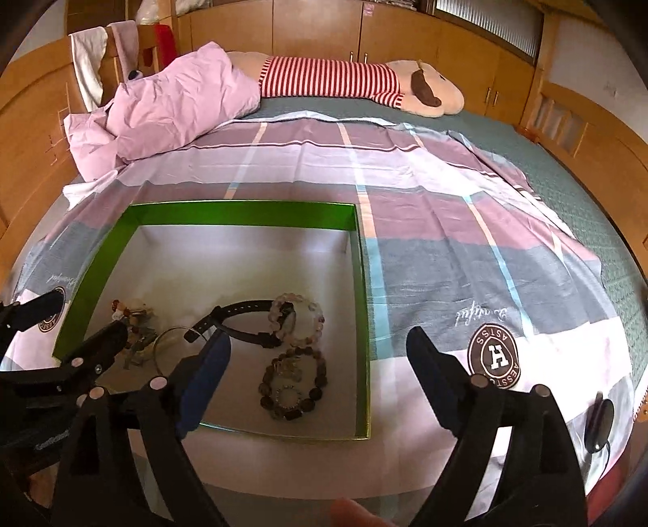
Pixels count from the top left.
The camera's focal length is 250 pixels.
Camera-to-spot at pixel <162, 296> range in centimeters? Just the number. 24.3
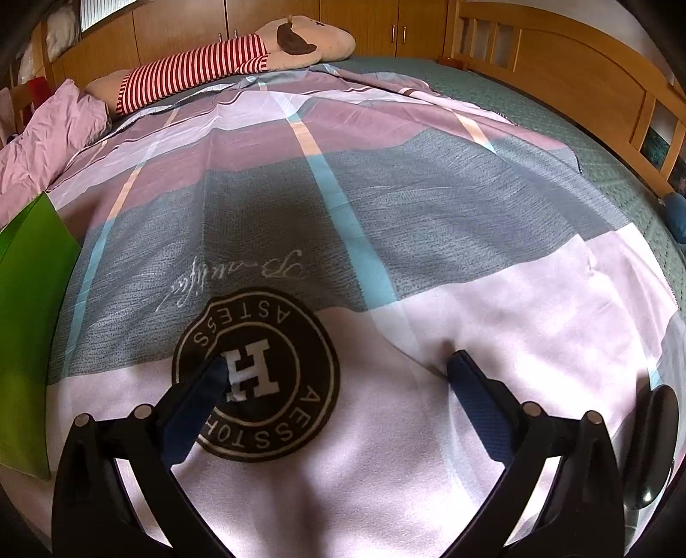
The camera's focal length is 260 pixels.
Camera-to-spot at pixel <304, 83> range in centimeters? Just the number. 39.8
